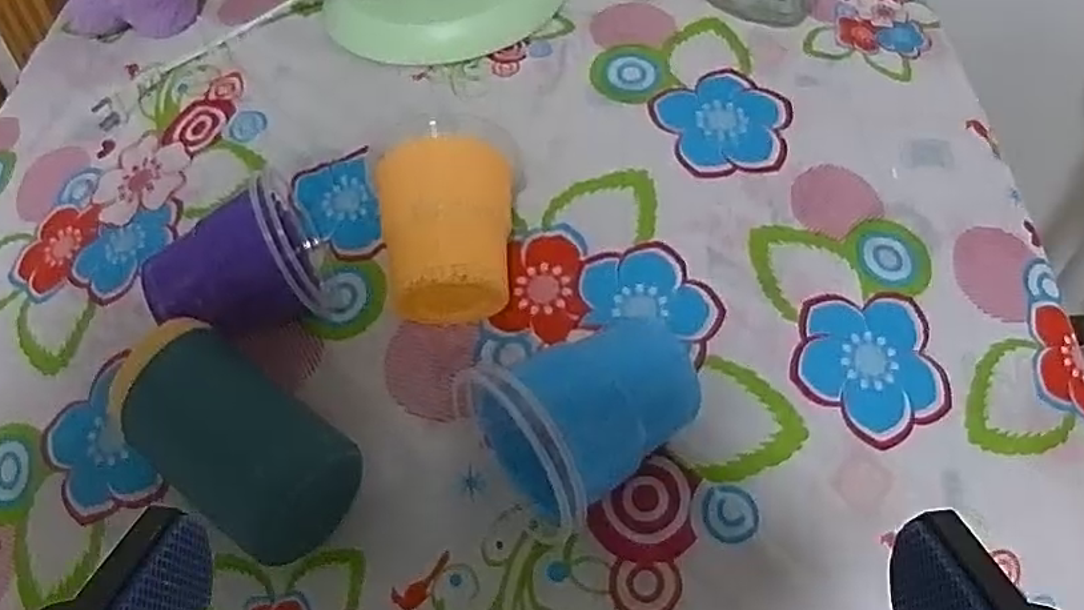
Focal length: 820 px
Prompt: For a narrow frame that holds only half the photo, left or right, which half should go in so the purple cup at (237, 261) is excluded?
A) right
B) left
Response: A

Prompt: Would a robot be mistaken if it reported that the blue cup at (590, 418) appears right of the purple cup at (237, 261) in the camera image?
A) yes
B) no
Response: B

